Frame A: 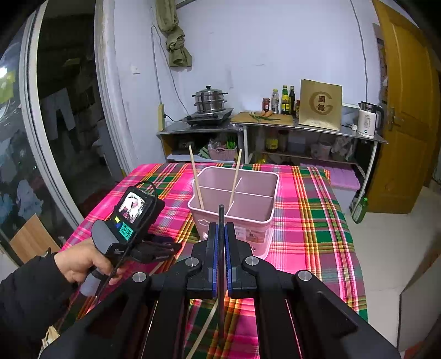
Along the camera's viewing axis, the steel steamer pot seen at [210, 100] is 122.0 cm out.
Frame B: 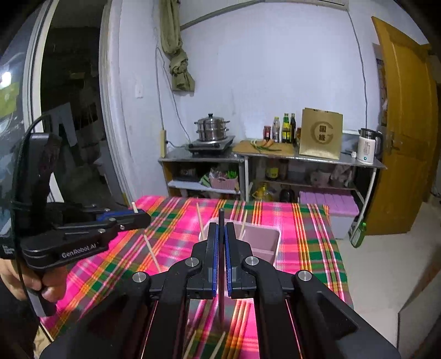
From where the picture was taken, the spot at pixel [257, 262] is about 7.8 cm away.
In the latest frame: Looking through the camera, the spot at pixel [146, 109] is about 116.1 cm away.
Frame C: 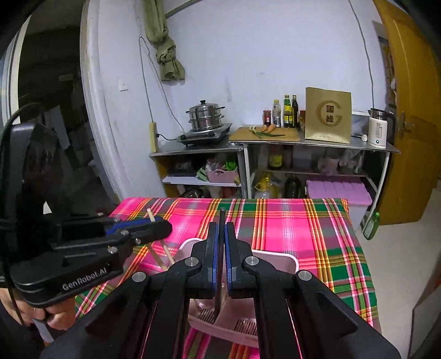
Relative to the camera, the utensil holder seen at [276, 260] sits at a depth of 18.1 cm.
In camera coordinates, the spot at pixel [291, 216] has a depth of 41.6 cm.
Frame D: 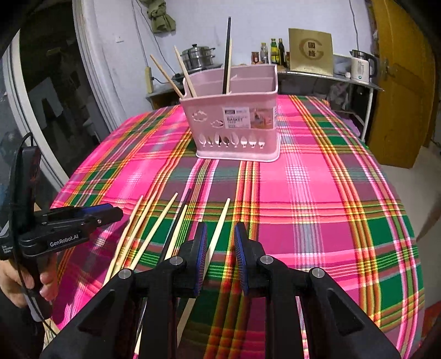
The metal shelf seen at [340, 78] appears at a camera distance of 72.5 cm.
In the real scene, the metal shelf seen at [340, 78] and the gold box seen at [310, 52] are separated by 26.0 cm, point to point.
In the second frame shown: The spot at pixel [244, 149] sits 119.4 cm from the camera.
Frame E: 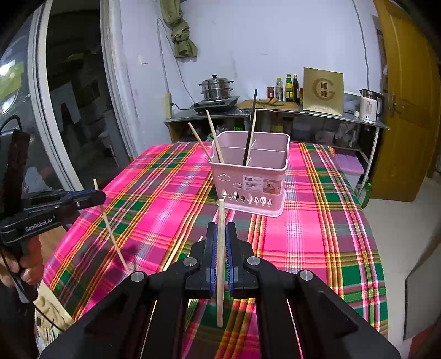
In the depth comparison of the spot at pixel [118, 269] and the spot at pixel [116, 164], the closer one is the spot at pixel [118, 269].
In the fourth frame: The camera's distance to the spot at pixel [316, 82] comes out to 107.4 cm.
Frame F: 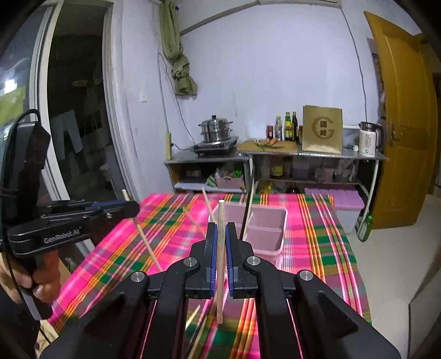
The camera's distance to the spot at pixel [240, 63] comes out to 128.2 cm.
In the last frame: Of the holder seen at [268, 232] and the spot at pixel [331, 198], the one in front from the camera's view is the holder seen at [268, 232].
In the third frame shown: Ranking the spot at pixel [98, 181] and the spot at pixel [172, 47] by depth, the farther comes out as the spot at pixel [98, 181].
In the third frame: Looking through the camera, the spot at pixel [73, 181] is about 221.1 cm away.
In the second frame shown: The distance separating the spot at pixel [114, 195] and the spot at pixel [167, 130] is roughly 119.4 cm.
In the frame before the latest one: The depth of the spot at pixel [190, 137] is 150.6 cm.
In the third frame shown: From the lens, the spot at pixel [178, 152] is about 116.9 cm away.
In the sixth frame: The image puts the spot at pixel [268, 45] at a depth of 110.5 cm.
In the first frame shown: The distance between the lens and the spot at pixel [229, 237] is 9.9 cm.
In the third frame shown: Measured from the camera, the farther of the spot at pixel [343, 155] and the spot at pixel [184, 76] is the spot at pixel [184, 76].
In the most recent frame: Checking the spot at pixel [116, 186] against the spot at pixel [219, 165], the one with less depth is the spot at pixel [219, 165].
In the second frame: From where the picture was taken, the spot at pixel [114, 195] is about 190.8 cm away.
